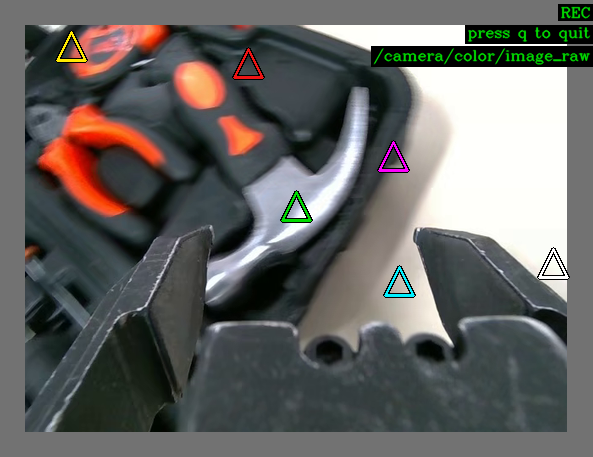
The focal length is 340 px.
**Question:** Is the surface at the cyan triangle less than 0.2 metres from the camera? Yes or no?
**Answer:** yes

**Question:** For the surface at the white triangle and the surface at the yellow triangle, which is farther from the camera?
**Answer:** the surface at the yellow triangle

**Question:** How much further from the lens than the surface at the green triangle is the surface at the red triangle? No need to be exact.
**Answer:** approx. 0.04 metres

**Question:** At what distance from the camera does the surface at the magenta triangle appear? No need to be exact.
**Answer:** approx. 0.14 metres

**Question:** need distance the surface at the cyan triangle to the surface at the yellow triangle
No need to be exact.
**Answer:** approx. 0.25 metres

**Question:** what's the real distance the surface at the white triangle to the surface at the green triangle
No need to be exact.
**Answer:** approx. 0.10 metres

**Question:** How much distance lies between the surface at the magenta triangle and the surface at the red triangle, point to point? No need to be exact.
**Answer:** approx. 0.09 metres

